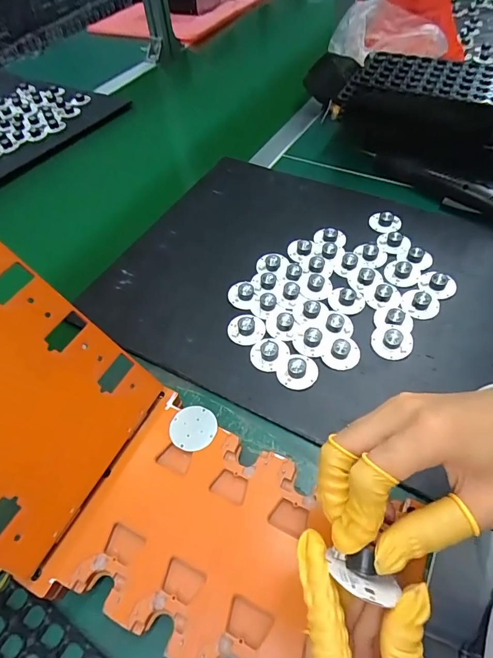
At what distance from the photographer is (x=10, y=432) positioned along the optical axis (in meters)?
0.270

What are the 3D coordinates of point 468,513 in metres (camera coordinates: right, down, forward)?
(0.105, 0.087, 0.187)

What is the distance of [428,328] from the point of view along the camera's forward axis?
41.4cm

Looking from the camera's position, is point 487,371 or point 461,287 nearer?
point 487,371

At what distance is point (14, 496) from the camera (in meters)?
0.263

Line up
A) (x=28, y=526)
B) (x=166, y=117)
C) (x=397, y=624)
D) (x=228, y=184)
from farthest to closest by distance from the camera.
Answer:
1. (x=166, y=117)
2. (x=228, y=184)
3. (x=28, y=526)
4. (x=397, y=624)

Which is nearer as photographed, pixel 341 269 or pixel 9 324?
pixel 9 324

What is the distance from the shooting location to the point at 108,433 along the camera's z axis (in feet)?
1.016

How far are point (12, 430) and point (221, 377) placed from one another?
0.183 meters

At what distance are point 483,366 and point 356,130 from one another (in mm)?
372

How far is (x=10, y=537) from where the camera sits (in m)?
0.258

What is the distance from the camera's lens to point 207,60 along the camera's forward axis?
106.7 cm

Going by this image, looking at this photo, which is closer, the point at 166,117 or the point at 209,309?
the point at 209,309

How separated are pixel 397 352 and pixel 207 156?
989mm

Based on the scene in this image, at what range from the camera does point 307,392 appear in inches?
14.72

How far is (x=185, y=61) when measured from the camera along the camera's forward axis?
103.0 cm

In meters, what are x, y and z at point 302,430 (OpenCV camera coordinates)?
(0.050, 0.091, 0.355)

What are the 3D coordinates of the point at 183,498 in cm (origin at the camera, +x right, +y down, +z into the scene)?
(-4.8, 12.9, 30.1)

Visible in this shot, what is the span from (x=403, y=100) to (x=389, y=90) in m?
0.021

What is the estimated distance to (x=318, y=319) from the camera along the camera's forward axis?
1.373 feet

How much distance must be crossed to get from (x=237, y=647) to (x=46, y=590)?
0.440 ft

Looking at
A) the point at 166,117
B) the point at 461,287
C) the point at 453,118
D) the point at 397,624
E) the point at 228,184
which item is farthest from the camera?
the point at 166,117

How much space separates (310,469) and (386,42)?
78.2 centimetres
